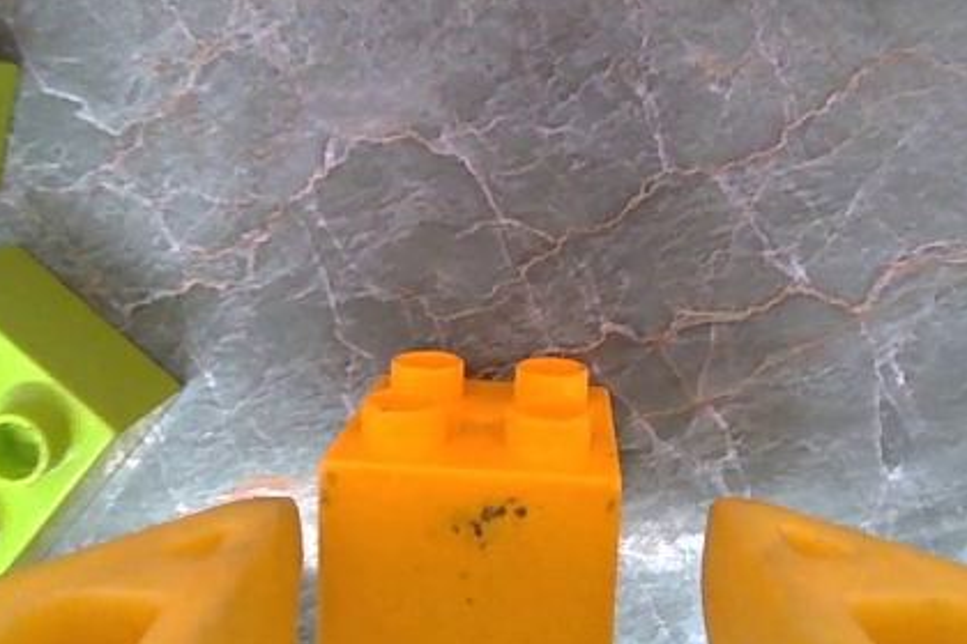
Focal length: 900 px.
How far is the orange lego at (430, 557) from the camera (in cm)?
9.5
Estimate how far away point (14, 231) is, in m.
0.127
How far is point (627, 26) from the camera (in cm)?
11.7
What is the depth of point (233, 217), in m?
0.124
